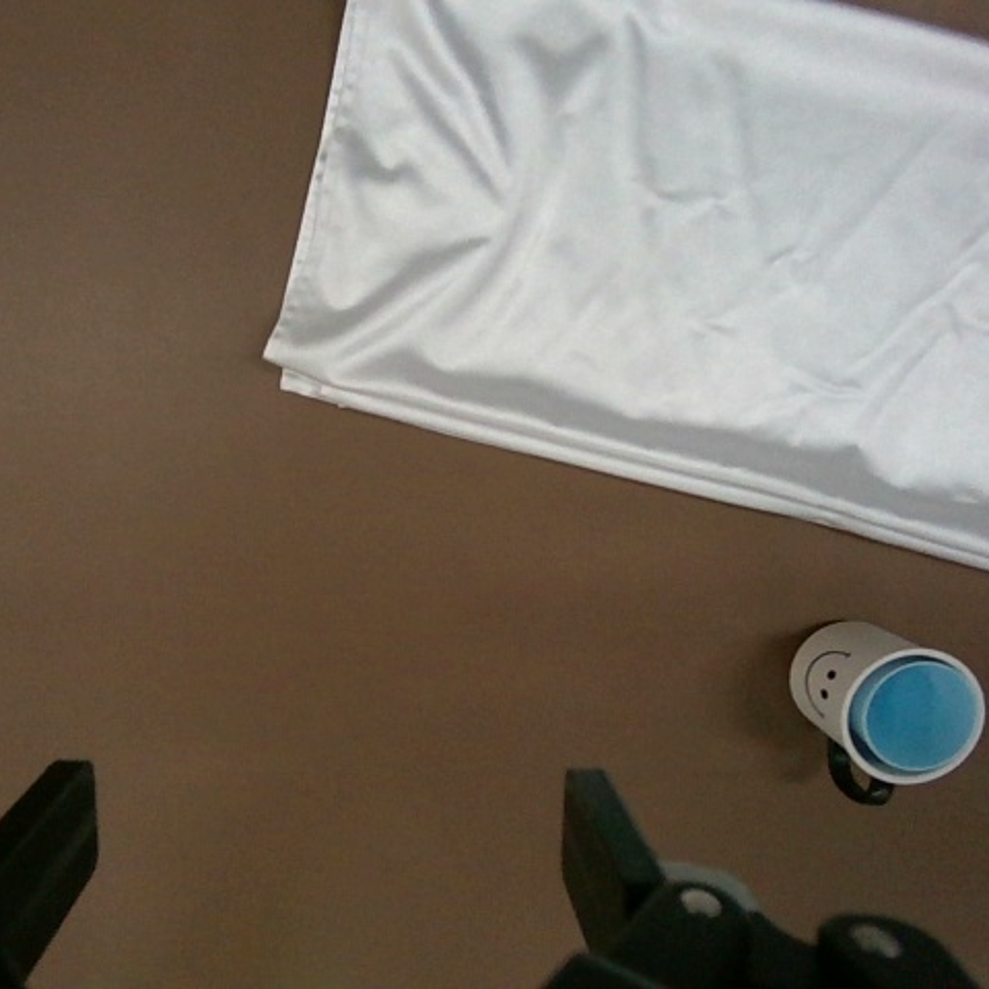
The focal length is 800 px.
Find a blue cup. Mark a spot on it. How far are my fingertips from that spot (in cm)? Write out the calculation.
Where the fingertips would meet: at (331, 805), depth: about 16.4 cm
Blue cup: at (917, 709), depth: about 53.2 cm
Ahead = object depth - fingertip depth = 53.2 - 16.4 = 36.8 cm
Right of the fingertips: about 37.1 cm
Down from the fingertips: about 7.7 cm
Straight-line distance = sqrt(ahead^2 + right^2 + down^2) = sqrt(36.8^2 + 37.1^2 + 7.7^2) = 52.8 cm
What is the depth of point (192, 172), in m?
0.580
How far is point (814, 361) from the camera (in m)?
0.581
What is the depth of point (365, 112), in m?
0.569
